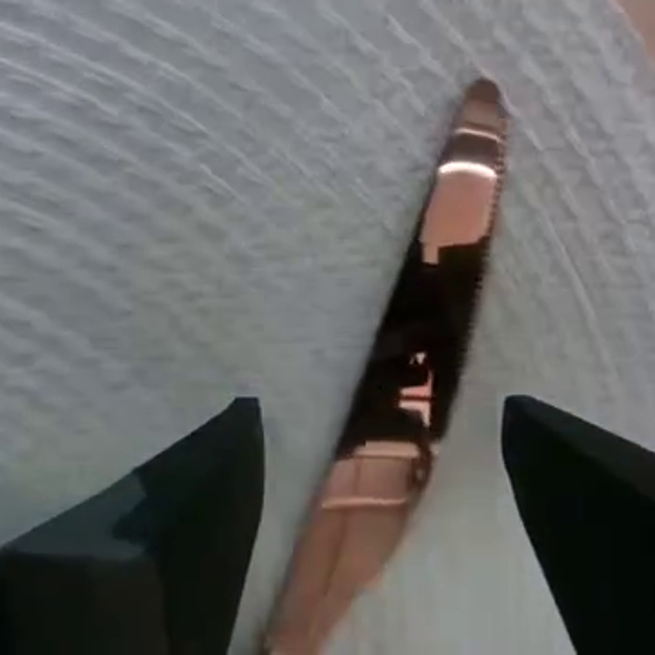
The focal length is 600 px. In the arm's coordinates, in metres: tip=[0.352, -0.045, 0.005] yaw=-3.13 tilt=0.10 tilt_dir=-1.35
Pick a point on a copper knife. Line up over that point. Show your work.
Copper knife: at (428, 346)
Going straight down, the gripper lands at: (404, 411)
Gap right in the image ≈ 0.004 m
Gap up in the image ≈ 0.013 m
Image right, in the arm's axes = (cos(yaw), sin(yaw)) = (cos(-3.13), sin(-3.13)) = (-1.000, -0.012)
Image up, in the arm's axes = (-sin(yaw), cos(yaw)) = (0.012, -1.000)
Move = gap right × image right + gap up × image up = 0.004 × (-1.000, -0.012) + 0.013 × (0.012, -1.000) = (-0.004, -0.013) m
Goal = tip + move = (0.352, -0.045) + (-0.004, -0.013) = (0.348, -0.058) m
Length of the move = √((-0.004)² + (-0.013)²) = 0.014 m
Already lined up (within 0.02 m)? 0.014 < 0.02, so yes
